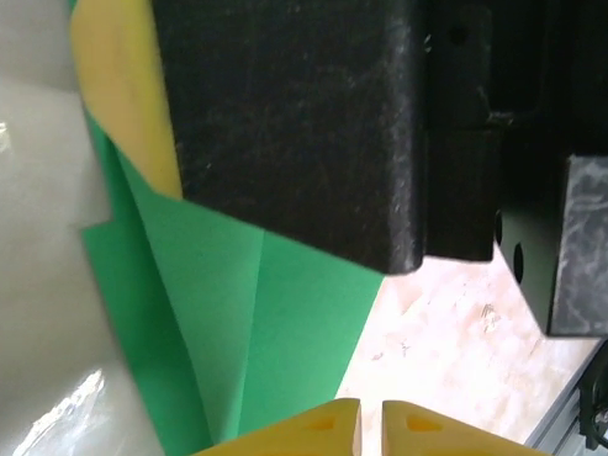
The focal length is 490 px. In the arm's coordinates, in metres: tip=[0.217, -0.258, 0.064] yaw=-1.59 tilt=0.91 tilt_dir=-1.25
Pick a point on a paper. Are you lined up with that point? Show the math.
Paper: at (230, 316)
Spot straight below the gripper: (232, 357)
Offset right in the picture ~ 0.000 m
Offset up in the picture ~ 0.011 m
Picture right, in the arm's axes = (cos(yaw), sin(yaw)) = (cos(-1.59), sin(-1.59)) = (-0.019, -1.000)
Picture up, in the arm's axes = (-sin(yaw), cos(yaw)) = (1.000, -0.019)
Move = offset right * picture right + offset up * picture up = 0.000 * (-0.019, -1.000) + 0.011 * (1.000, -0.019) = (0.011, 0.000) m
New position = tip + move = (0.217, -0.258) + (0.011, 0.000) = (0.228, -0.258) m
Distance to move = sqrt(0.011**2 + 0.000**2) = 0.011 m
Lined up (within 0.02 m)? 0.011 < 0.02, so yes
